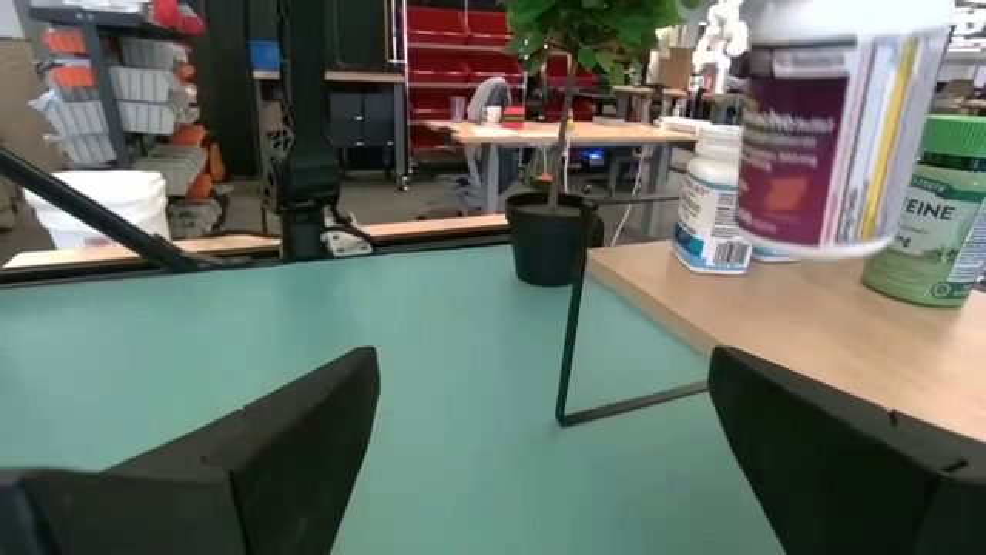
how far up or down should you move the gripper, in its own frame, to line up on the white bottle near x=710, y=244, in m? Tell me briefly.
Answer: Shift 0.026 m down.
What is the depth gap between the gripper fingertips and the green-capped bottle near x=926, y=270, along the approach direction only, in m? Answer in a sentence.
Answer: The approach-axis offset between the TCP and the green-capped bottle near x=926, y=270 is 0.150 m.
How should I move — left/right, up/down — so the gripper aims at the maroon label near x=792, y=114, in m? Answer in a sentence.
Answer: In the plane normal to the approach direction, the tool must move to align with the maroon label near x=792, y=114 by 0.105 m right and 0.048 m up.
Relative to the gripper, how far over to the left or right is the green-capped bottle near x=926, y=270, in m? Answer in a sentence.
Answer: The lateral move that lines the hand up with the green-capped bottle near x=926, y=270 is 0.217 m right.
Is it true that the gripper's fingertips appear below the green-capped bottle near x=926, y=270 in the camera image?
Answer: Yep.
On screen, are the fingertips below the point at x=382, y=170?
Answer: Yep.
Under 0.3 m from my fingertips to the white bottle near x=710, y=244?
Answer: yep
